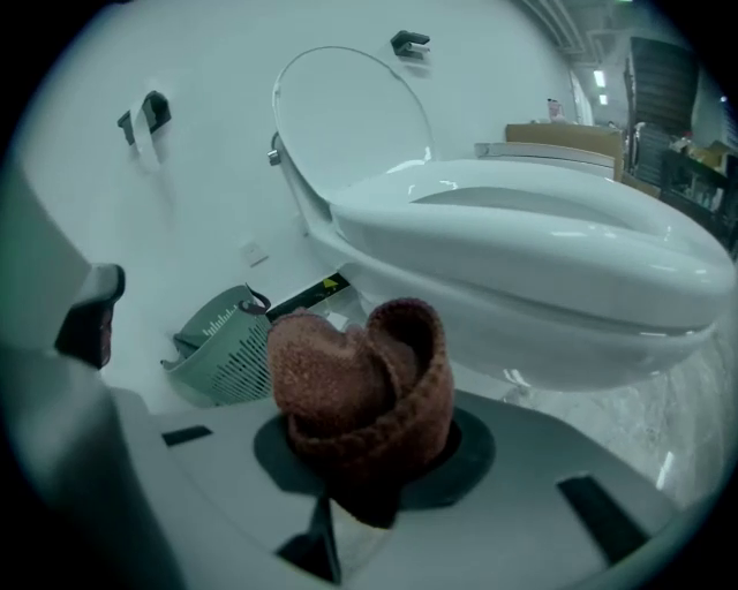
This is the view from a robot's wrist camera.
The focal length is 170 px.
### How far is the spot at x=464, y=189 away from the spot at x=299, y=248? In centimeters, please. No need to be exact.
Approximately 64cm.

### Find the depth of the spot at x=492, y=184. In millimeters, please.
It's roughly 239mm from the lens.

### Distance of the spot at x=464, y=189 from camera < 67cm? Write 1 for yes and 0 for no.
1

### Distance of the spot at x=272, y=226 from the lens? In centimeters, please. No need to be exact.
That's 60cm.

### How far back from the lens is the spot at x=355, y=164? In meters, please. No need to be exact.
Its depth is about 0.31m.

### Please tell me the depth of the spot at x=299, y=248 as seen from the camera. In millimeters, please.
About 687mm.

